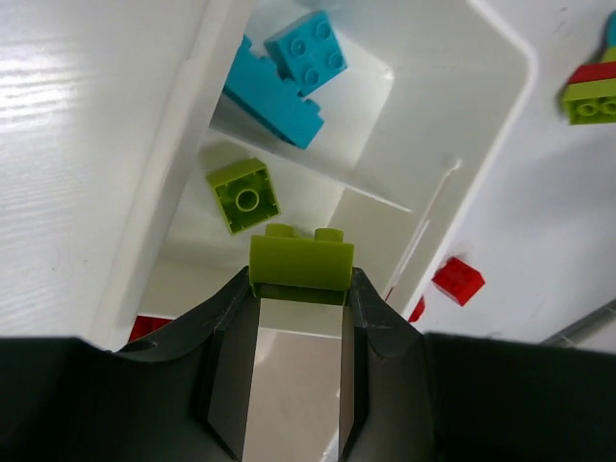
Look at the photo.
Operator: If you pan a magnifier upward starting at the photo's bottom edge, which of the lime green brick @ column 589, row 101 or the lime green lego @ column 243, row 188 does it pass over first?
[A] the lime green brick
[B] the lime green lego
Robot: [B] the lime green lego
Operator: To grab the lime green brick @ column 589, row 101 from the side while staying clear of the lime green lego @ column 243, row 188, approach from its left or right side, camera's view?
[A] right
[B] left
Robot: [A] right
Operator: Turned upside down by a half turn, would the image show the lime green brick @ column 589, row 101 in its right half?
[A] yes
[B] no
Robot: [B] no
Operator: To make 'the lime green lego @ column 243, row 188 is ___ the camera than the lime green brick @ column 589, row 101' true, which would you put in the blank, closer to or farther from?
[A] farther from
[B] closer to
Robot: [B] closer to
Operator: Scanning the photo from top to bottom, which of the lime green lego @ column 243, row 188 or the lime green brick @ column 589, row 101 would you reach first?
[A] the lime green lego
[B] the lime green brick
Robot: [B] the lime green brick
